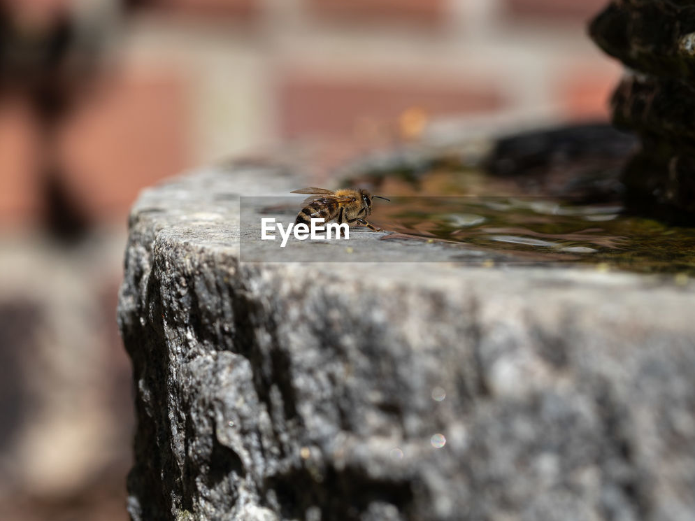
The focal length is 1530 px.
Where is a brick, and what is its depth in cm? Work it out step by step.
Pixel: (374, 102)
Opposite edges: (279, 107), (501, 96)
Span in the image = sqrt((501 - 279)**2 + (107 - 96)**2) = 222 px
Physical span ~ 20.5 cm
Distance from the camera = focal length * physical span / span in the image = 1530 * 20.5 / 222 = 141.3 cm
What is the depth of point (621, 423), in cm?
51.8
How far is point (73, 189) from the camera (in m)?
1.324
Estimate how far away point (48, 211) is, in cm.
131.4
